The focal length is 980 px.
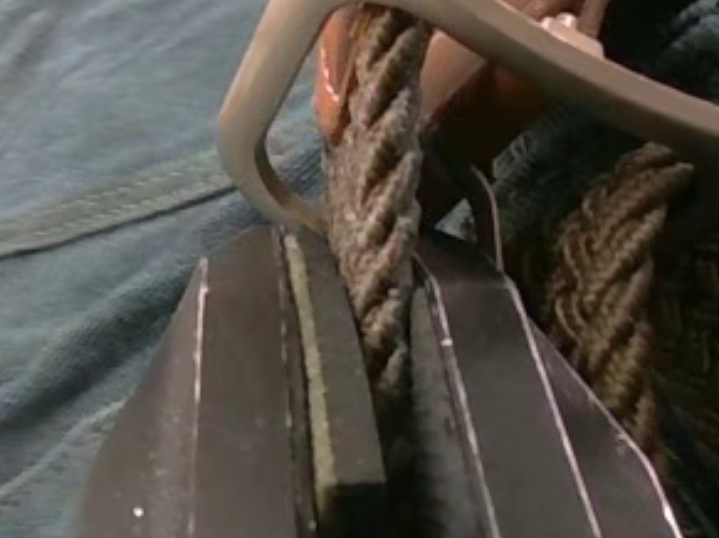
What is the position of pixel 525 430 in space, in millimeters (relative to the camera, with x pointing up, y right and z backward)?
(-10, 10, -64)

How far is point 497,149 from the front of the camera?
9.5 centimetres

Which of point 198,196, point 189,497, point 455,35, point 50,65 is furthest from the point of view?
point 50,65

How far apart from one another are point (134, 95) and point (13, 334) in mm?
69

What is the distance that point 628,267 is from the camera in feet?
0.29

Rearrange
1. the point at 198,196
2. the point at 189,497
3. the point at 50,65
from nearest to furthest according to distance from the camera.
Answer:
1. the point at 189,497
2. the point at 198,196
3. the point at 50,65

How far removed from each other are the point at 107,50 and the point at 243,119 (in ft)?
0.58

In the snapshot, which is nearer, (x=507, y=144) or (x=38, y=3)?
(x=507, y=144)

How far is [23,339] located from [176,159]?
0.05m

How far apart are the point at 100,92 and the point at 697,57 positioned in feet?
0.57

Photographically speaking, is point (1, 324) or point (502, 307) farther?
point (1, 324)

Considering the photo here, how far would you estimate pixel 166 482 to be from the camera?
0.199ft

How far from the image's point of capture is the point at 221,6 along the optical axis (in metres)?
0.24

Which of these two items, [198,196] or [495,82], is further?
[198,196]

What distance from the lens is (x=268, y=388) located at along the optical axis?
6.5cm

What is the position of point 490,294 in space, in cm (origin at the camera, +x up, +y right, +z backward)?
(-0.2, 1.0, -7.4)

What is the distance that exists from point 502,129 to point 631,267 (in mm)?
18

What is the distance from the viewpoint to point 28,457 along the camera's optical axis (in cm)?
17.9

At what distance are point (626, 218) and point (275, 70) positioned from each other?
35 millimetres

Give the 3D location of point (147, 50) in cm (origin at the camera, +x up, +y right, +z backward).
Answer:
(5.7, -5.6, -24.6)

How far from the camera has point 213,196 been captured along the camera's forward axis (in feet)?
0.65

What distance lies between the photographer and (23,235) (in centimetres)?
22.6

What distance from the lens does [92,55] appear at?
10.21 inches
